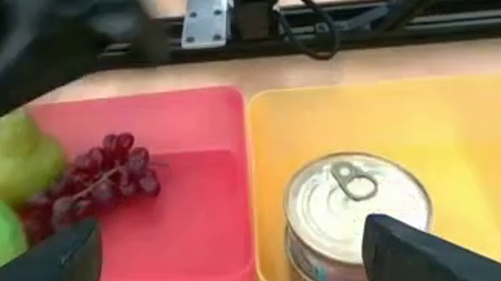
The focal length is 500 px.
- From the camera's view, which way, right or left, would the gripper need to slide to meet the pear?
- Left
- If the robot was trying to centre the pear, did its aim overshoot to the right?
- Yes
